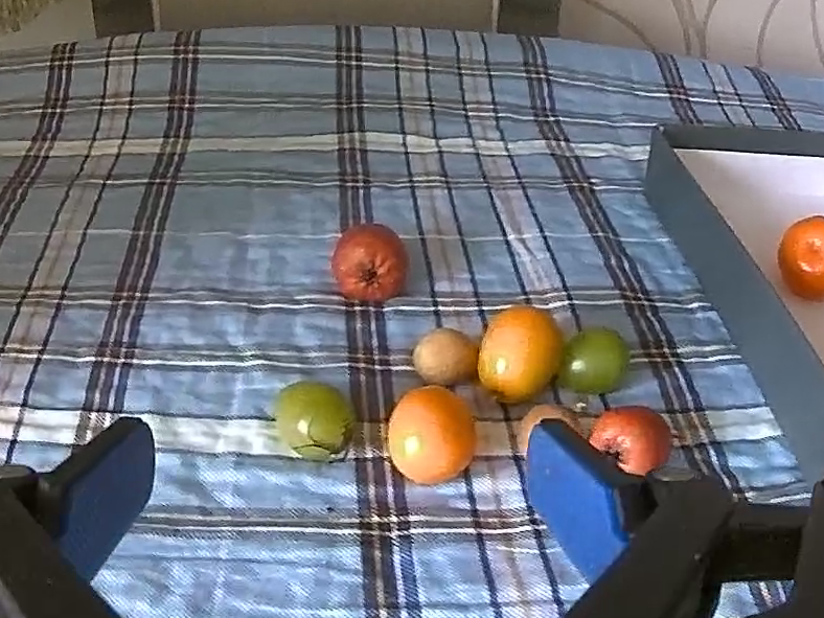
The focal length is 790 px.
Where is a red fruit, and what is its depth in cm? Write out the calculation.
Position in the image: (368, 262)
Endpoints: (369, 223), (369, 303)
Size in pixels = 303 − 223 = 80 px
True size ≈ 3.5 cm
Depth = focal length × true size / size in pixels = 790 × 3.5 / 80 = 34.6 cm
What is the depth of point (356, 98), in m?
0.487
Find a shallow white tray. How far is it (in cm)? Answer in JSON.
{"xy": [722, 262], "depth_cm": 32.5}
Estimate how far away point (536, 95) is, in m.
0.496
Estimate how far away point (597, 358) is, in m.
0.290
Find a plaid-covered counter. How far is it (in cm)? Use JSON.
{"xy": [94, 262], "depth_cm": 36.7}
